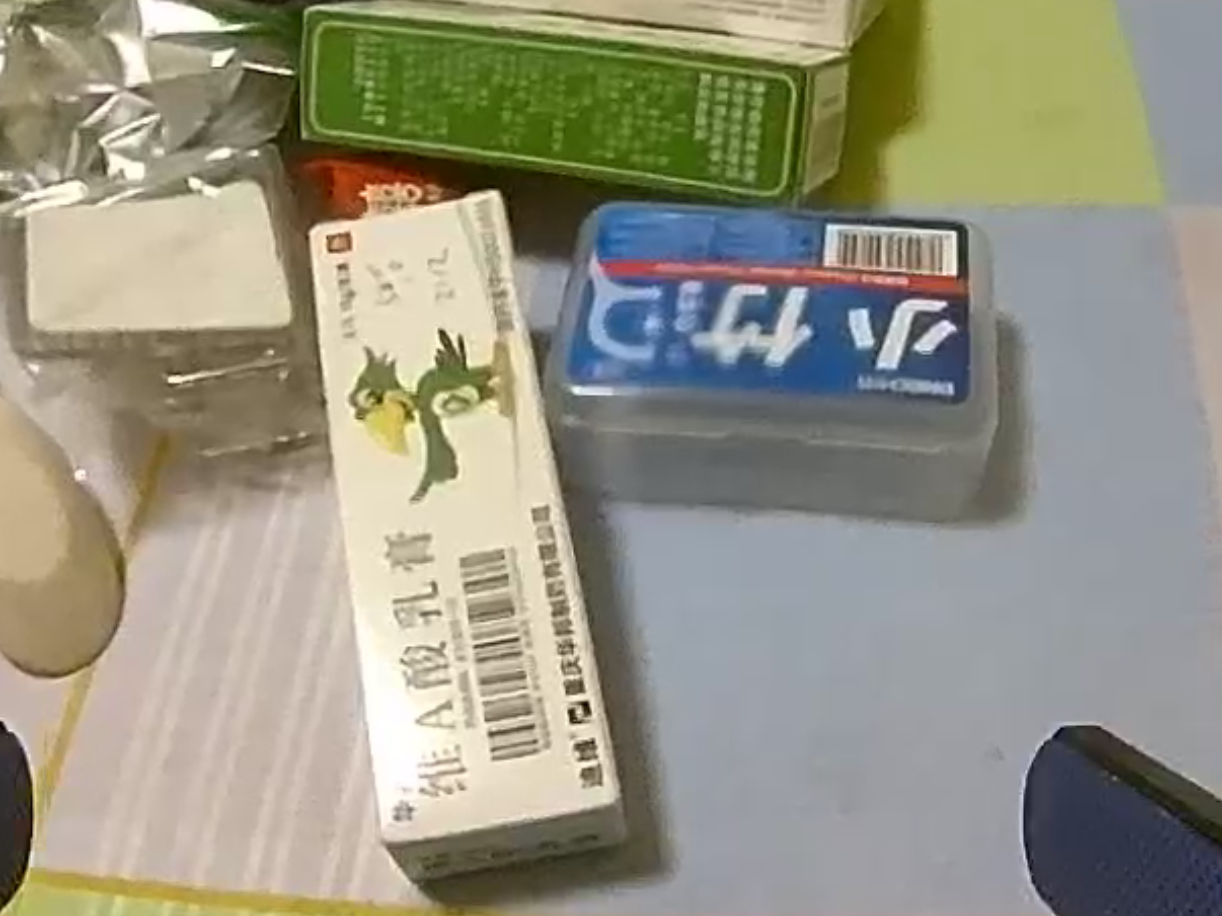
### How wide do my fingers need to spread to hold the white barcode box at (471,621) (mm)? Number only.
38

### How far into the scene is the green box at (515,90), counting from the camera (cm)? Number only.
31.9

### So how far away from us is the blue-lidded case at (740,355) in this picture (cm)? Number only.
28.0

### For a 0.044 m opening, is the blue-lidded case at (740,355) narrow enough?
Nope

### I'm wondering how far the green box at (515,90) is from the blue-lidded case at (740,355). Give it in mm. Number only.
81

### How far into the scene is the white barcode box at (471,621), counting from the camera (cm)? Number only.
25.0

